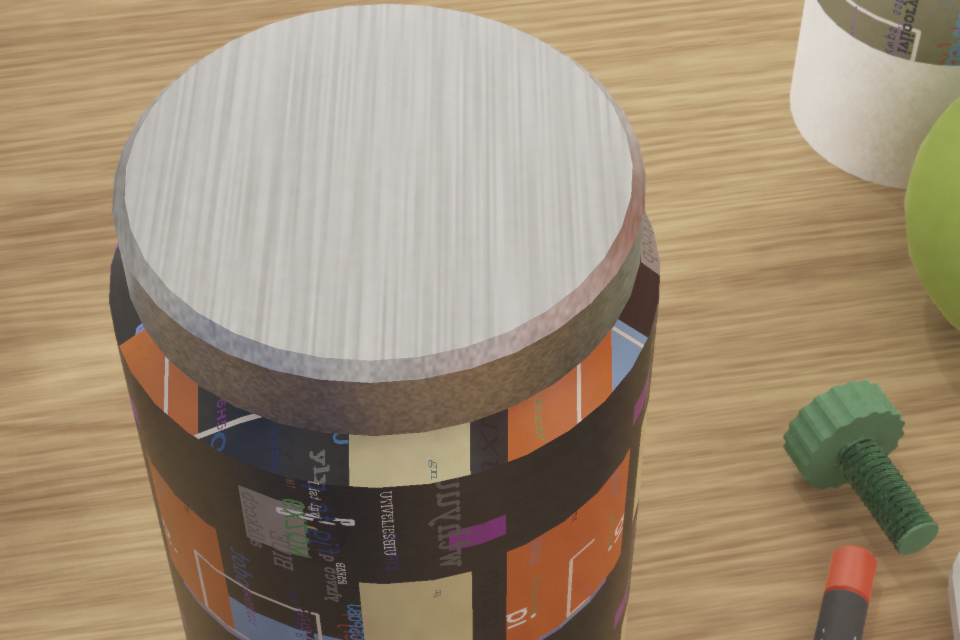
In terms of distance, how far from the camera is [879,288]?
43.2 centimetres

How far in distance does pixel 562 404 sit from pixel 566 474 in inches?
0.50

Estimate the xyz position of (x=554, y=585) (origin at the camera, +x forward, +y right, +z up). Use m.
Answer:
(0.279, 0.011, -0.040)

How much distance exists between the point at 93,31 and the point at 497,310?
0.29m

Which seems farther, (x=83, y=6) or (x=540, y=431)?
(x=83, y=6)

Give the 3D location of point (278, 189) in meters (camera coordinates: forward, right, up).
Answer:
(0.254, -0.028, 0.018)

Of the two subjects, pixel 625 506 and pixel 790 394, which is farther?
pixel 790 394

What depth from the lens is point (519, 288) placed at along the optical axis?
0.793 ft

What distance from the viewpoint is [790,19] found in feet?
1.63

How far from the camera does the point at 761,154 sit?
0.46 m

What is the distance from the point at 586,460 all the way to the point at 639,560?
0.414 ft

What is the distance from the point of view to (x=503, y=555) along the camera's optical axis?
0.868 ft

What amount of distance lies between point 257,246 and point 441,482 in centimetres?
4.0

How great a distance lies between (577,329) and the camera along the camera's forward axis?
0.24 meters

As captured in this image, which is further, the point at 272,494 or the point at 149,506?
the point at 149,506

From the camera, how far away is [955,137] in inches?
15.38

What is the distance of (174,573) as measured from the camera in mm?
302
